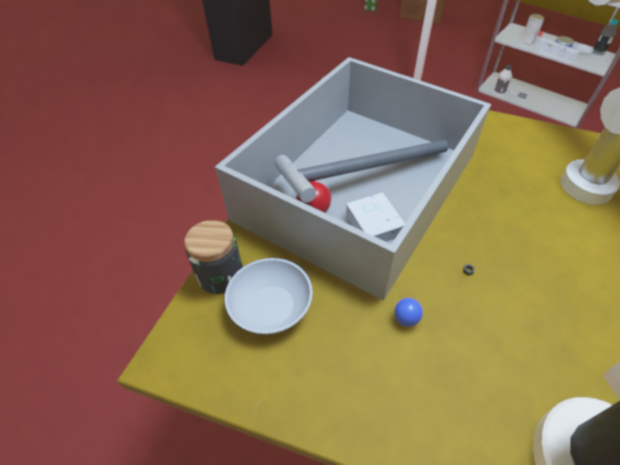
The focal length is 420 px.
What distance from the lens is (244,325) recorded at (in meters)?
0.57

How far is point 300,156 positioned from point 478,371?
0.51m

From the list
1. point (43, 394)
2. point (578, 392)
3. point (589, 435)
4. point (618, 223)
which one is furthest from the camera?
point (43, 394)

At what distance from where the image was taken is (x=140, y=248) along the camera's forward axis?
159.4 centimetres

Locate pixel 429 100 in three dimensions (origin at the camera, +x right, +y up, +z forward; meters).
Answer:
(0.232, 0.257, 0.791)

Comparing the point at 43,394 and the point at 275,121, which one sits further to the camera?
the point at 43,394

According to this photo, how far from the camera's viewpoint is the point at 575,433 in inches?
17.70

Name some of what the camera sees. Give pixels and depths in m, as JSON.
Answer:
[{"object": "hammer", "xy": [350, 166], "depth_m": 0.717}, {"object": "ball", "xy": [408, 312], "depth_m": 0.563}, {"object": "box", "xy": [375, 217], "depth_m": 0.681}, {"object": "jar", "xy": [213, 255], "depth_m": 0.560}]

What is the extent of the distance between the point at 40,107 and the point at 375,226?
2.18 meters

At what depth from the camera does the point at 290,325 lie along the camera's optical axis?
1.825 ft

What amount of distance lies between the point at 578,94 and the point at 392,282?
228.7cm

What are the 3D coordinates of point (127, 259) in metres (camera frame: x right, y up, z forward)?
(-0.657, -0.099, 1.563)

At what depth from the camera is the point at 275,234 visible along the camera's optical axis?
670 millimetres

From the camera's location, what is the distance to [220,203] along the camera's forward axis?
173.5cm

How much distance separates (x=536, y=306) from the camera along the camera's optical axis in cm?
60.3

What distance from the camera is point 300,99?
750 mm

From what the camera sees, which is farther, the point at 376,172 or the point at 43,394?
the point at 43,394

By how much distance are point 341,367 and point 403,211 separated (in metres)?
0.30
